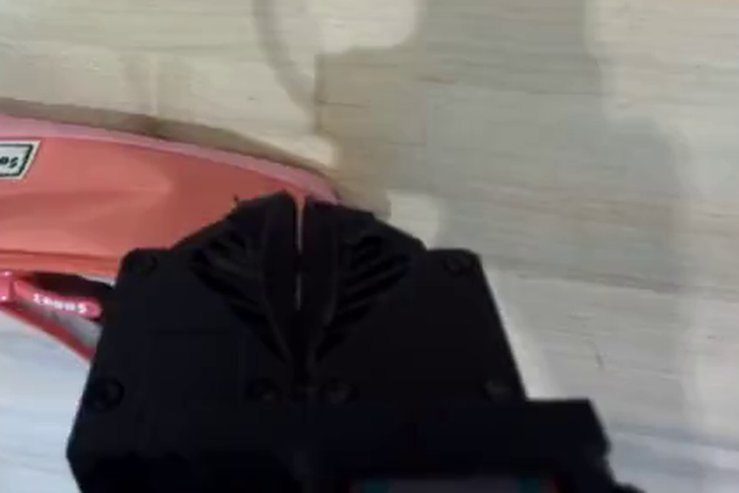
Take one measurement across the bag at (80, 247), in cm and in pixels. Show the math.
Physical size: about 9.6 cm
Endpoints: (63, 342), (102, 128)
Size in pixels = sqrt((102 - 63)^2 + (342 - 128)^2) = 218 px
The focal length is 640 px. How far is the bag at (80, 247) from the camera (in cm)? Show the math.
Distance = focal length * physical size / size in pixels = 640 * 9.6 / 218 = 28.2 cm
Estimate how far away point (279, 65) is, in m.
0.297
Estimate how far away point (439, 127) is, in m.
0.294
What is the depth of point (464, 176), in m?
0.301
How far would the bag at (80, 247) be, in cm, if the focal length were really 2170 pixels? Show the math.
Distance = focal length * physical size / size in pixels = 2170 * 9.6 / 218 = 95.6 cm
